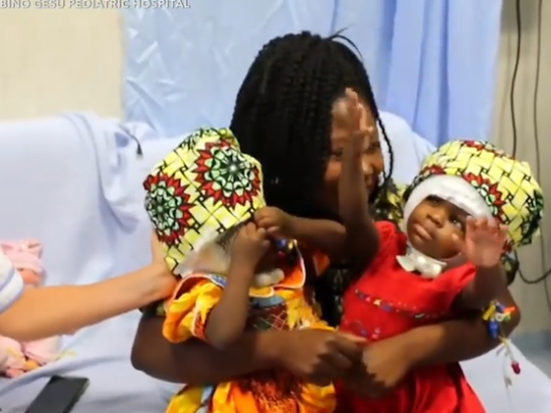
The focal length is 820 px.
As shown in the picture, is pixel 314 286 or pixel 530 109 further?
pixel 530 109

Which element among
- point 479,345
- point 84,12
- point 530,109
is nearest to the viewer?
point 479,345

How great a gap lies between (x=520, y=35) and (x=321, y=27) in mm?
542

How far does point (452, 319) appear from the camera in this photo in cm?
108

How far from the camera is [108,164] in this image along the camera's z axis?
1654 millimetres

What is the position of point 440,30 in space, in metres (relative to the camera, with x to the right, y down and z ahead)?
(0.37, -0.40, 1.83)

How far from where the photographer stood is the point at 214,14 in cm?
175

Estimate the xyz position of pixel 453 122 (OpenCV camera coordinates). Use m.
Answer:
(0.41, -0.19, 1.86)

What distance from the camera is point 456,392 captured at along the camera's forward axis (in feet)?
3.60

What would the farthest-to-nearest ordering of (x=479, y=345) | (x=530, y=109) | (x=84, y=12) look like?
(x=530, y=109)
(x=84, y=12)
(x=479, y=345)

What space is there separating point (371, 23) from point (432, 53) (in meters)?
0.16

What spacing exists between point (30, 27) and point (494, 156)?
1.03 m

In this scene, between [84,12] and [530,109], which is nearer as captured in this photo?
[84,12]

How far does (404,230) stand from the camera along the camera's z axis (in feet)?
3.67

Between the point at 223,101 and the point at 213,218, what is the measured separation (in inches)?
34.3

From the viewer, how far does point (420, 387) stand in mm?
1087

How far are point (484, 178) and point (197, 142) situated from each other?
0.37m

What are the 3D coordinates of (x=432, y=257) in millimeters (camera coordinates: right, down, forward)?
(203, 66, 1052)

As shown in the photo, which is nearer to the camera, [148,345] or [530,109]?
[148,345]

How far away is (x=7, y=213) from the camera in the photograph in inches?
63.4

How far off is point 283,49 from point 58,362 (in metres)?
0.72

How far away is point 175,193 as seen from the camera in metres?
1.00

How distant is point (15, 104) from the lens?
1733 millimetres
